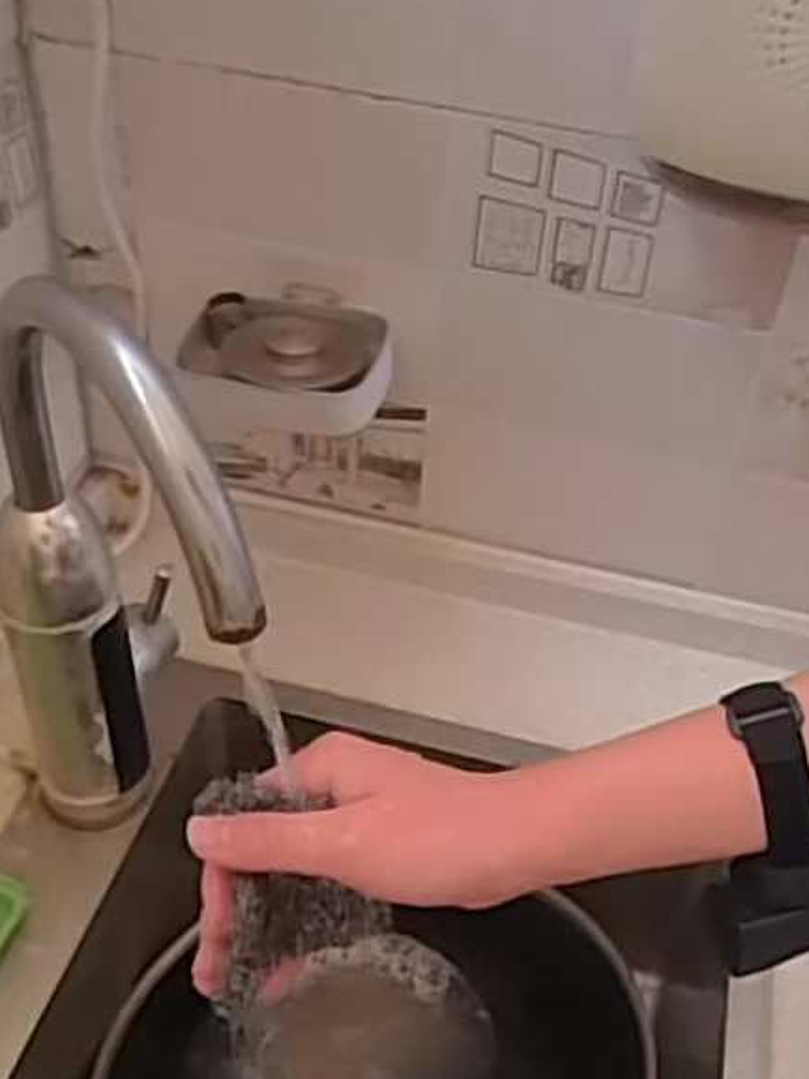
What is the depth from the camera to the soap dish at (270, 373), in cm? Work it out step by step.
Edges: (175, 356), (392, 371)
Physical span parallel to the image plane ~ 13.1 cm
Span in the image = sqrt((392 - 175)**2 + (371 - 356)**2) = 218 px
Focal length ~ 1160 px
Distance = focal length * physical span / span in the image = 1160 * 13.1 / 218 = 69.7 cm
